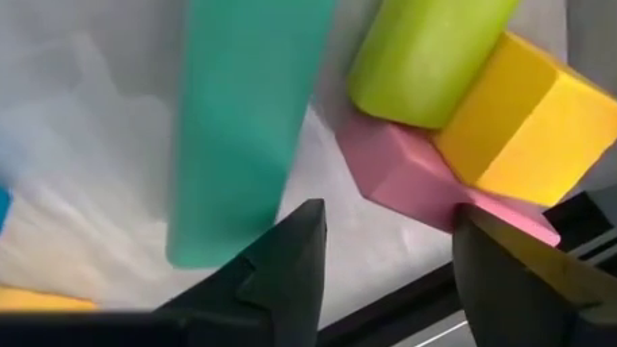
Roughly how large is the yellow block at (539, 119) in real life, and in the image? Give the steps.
True size ≈ 3.2 cm
Endpoints: (489, 192), (572, 71)
Apparent size = √((572 − 489)² + (192 − 71)²) = 147 px
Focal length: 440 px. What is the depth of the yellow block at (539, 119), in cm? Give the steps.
Distance from the camera = focal length × true size / apparent size = 440 × 3.2 / 147 = 9.6 cm
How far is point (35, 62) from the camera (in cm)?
8.3
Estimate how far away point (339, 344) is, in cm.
17.1
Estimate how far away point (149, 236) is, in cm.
11.6
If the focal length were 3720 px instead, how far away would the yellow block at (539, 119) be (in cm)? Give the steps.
Distance from the camera = focal length × true size / apparent size = 3720 × 3.2 / 147 = 81.0 cm
